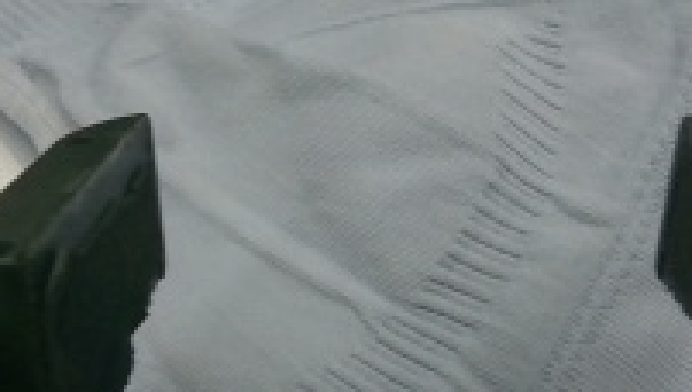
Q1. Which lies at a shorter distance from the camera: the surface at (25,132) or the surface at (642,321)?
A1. The surface at (642,321).

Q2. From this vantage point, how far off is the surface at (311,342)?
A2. 161 mm.

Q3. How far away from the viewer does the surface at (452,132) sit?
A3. 180 mm.

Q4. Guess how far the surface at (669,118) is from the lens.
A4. 175 mm.

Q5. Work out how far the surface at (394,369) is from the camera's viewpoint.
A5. 154 mm.

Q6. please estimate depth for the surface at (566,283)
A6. 158 mm.

